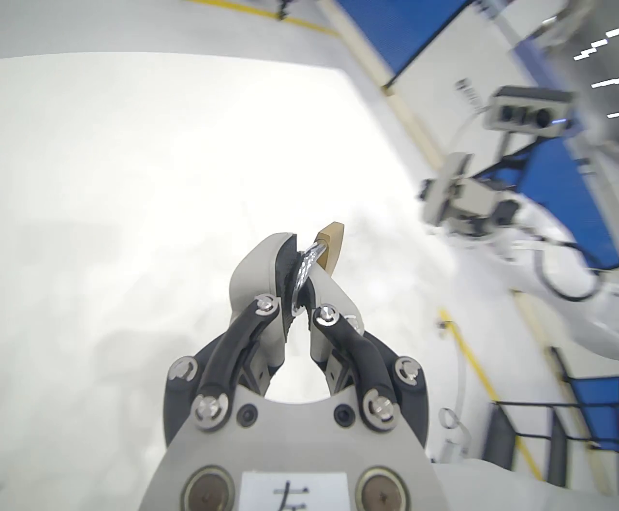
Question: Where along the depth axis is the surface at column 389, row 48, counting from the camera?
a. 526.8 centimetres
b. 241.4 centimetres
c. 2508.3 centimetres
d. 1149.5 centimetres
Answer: b

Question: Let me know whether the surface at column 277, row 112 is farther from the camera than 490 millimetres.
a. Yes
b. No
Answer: b

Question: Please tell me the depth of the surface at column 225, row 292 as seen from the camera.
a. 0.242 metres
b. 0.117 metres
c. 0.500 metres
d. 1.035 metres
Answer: a

